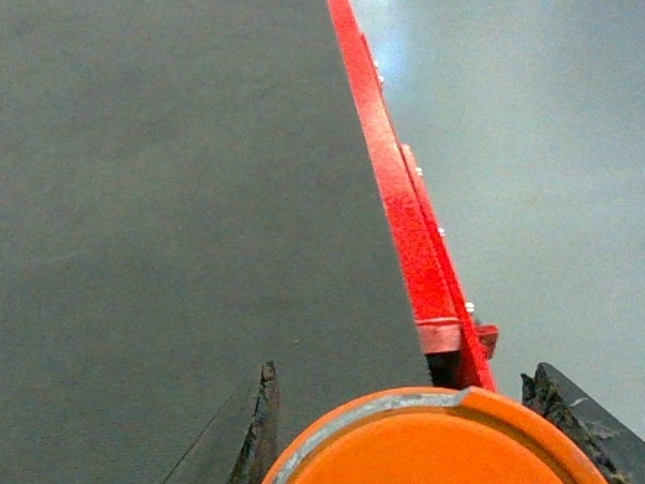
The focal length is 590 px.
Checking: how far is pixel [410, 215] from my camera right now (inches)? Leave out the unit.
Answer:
17.7
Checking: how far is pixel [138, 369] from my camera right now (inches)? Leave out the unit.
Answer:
13.6
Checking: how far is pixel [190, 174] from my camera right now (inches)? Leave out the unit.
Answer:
19.6
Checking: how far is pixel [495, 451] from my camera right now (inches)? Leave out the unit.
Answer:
2.6
